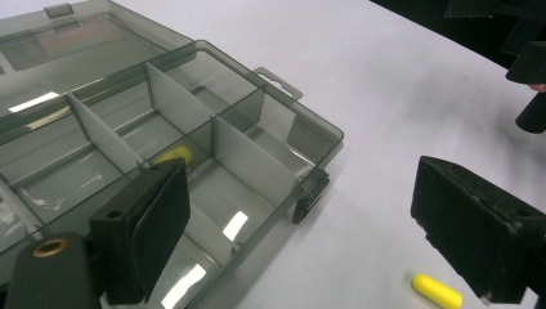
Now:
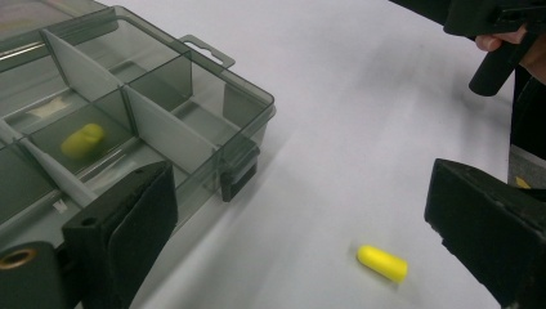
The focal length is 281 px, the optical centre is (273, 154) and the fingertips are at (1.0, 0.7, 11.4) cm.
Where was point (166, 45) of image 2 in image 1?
[243, 77]
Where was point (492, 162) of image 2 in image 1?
[538, 200]
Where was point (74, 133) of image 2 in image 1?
[167, 153]
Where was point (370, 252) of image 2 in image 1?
[425, 281]
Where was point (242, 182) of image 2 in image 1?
[311, 207]
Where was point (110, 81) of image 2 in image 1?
[201, 111]
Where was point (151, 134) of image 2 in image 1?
[228, 158]
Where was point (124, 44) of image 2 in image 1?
[198, 70]
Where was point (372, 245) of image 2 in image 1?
[427, 274]
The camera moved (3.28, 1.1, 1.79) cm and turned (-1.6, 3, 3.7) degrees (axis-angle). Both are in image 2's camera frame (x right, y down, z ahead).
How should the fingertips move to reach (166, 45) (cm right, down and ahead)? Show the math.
Match in image 1: (243, 77)
Lens distortion: small
Without the rotation = (243, 77) rotated by (1.6, -3, -3.7) degrees = (222, 71)
Disparity in x = 222 - 166 = 56 px
Pixels from centre = 222 - 273 = -51 px
Depth = (focal length * move right - pixels from centre * move ahead) / disparity = (281 * 3.28 - (-51) * 1.79) / 56 = (921.68 - (-91.29)) / 56 = 1012.97 / 56 = 18.1 cm
Right of the camera = (x - centre x) * depth / focal length = (166 - 273) * 18.1 / 281 = -6.9 cm
Down from the camera = (y - centre y) * depth / focal length = (45 - 154) * 18.1 / 281 = -7.0 cm
From the fingertips = (right, down, depth) - fingertips = (-6.9, -7.0, 18.1) - (1.0, 0.7, 11.4) = (-7.9, -7.7, 6.7) cm
Is that point where the fingertips would close? no
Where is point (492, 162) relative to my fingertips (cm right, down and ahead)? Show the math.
Match in image 1: (538, 200)
Lens distortion: small
Without the rotation = (538, 200) rotated by (1.6, -3, -3.7) degrees = (513, 174)
Disparity in x = 513 - 492 = 21 px
Pixels from centre = 513 - 273 = 240 px
Depth = (focal length * move right - pixels from centre * move ahead) / disparity = (281 * 3.28 - 240 * 1.79) / 21 = (921.68 - 429.6) / 21 = 492.08 / 21 = 23.4 cm
Right of the camera ~ 18.5 cm
Down from the camera ~ 0.7 cm
From the fingertips = (right, down, depth) - fingertips = (18.5, 0.7, 23.4) - (1.0, 0.7, 11.4) = (17.5, 0.0, 12.0) cm
Is that point where the fingertips would close? no
